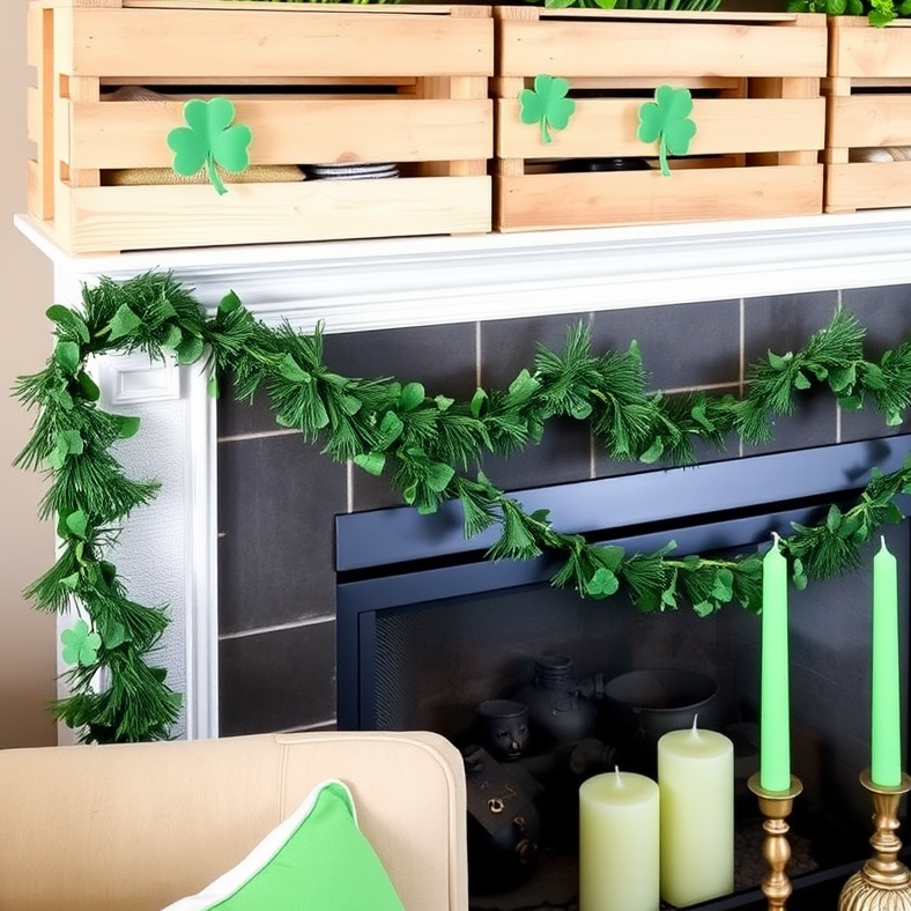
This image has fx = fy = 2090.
Which object is physically larger, the green taper candle near (775,672) or the wooden crate near (282,111)?
Answer: The wooden crate.
How far from the camera would you say the wooden crate near (282,111) is?
Answer: 6.4 ft.
